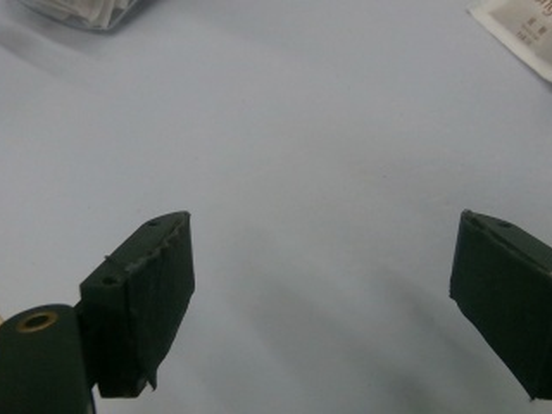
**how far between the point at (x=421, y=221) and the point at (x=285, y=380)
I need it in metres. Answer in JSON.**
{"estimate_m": 0.071}

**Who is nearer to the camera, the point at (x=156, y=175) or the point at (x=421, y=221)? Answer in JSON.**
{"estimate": "point at (x=421, y=221)"}

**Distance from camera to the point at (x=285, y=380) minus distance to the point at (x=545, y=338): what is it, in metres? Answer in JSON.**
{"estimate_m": 0.049}

